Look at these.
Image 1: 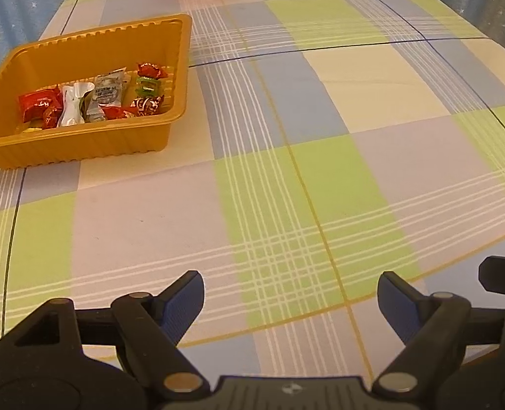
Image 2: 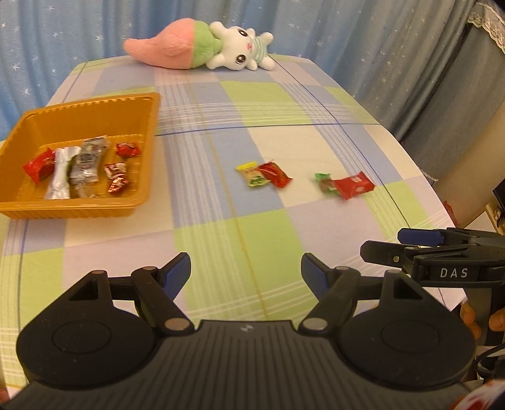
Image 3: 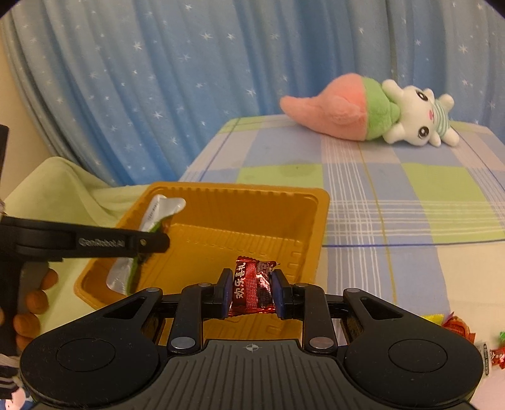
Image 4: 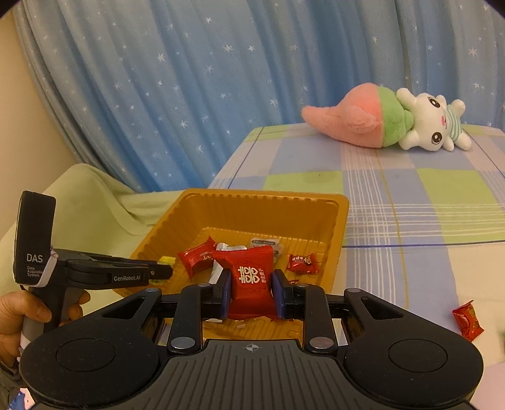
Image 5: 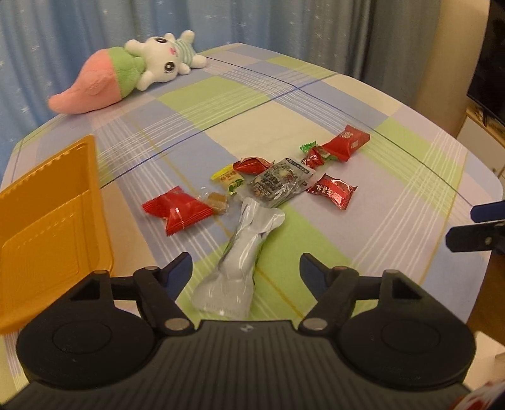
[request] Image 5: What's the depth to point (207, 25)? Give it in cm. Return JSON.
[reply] {"value_cm": 62.7}
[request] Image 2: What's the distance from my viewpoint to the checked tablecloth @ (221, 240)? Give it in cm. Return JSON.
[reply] {"value_cm": 27.5}
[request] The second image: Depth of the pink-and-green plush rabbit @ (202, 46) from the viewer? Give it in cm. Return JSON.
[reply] {"value_cm": 44.8}
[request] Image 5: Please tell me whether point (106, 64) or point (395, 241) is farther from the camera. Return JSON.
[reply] {"value": "point (106, 64)"}
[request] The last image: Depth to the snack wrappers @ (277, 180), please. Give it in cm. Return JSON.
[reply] {"value_cm": 24.8}
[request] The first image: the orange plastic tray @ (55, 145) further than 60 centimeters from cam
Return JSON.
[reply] {"value": false}
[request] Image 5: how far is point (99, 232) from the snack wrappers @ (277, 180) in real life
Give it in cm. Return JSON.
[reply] {"value_cm": 18.1}
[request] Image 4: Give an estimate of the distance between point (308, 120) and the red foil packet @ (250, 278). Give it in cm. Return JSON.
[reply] {"value_cm": 48.2}
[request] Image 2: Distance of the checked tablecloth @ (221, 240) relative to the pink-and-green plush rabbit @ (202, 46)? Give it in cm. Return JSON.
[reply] {"value_cm": 44.0}
